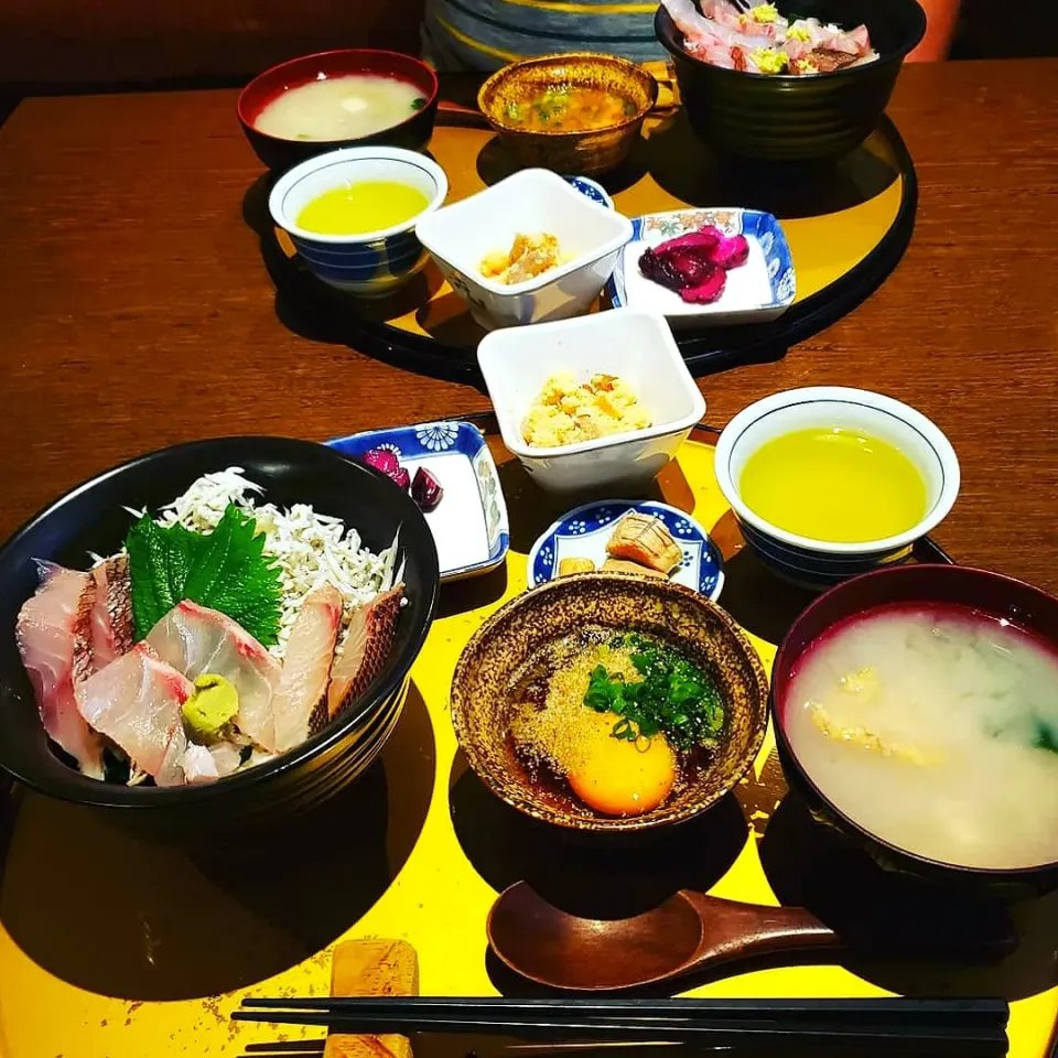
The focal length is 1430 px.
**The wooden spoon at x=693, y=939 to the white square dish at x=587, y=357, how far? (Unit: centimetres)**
~27.2 centimetres.

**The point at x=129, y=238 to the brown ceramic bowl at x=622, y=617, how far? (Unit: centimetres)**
~44.8 centimetres.

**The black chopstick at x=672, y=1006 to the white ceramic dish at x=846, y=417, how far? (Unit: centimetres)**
~25.4 centimetres.

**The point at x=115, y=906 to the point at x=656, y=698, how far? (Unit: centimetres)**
~19.5 centimetres.

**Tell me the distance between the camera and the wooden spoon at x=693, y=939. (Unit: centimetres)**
~44.9 centimetres.

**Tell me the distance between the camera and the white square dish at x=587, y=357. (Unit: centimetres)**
~62.6 centimetres.

